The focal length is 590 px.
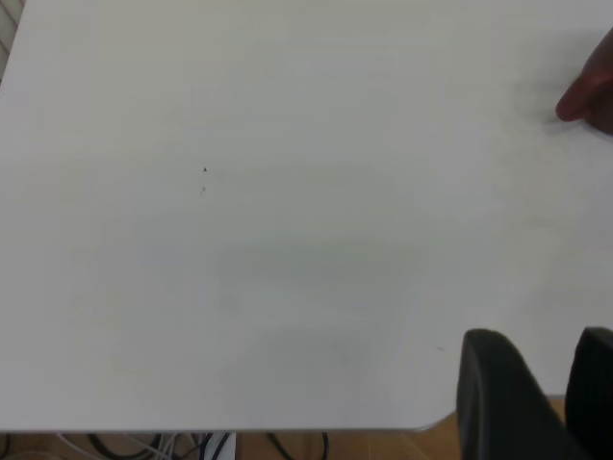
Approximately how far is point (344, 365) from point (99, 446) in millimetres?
1051

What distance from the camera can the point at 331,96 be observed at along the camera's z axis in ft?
1.940

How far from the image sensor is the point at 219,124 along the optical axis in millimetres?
581

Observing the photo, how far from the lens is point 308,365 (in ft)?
1.541

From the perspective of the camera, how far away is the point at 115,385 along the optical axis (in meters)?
0.470

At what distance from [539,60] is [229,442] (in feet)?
3.414

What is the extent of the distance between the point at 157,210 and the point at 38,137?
15.0cm

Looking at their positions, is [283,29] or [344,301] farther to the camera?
[283,29]

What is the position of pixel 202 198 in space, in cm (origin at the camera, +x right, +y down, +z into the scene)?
(-9.6, -2.9, 54.4)

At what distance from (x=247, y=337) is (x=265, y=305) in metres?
0.030

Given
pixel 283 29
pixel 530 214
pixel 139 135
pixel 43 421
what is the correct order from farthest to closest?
1. pixel 283 29
2. pixel 139 135
3. pixel 530 214
4. pixel 43 421

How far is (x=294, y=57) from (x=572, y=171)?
29.4 centimetres

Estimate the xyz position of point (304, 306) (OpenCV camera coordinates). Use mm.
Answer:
(-2, 64, 492)

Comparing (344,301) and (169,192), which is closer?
(344,301)

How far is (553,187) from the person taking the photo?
0.534m

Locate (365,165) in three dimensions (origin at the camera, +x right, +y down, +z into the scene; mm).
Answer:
(55, -61, 553)

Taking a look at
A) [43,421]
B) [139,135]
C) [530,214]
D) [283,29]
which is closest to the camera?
[43,421]

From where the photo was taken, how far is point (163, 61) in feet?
2.036

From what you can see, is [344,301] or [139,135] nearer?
[344,301]

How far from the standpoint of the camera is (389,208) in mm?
531

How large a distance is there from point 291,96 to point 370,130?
8.8 cm

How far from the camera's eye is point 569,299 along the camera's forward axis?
0.485 meters

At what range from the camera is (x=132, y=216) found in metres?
0.538
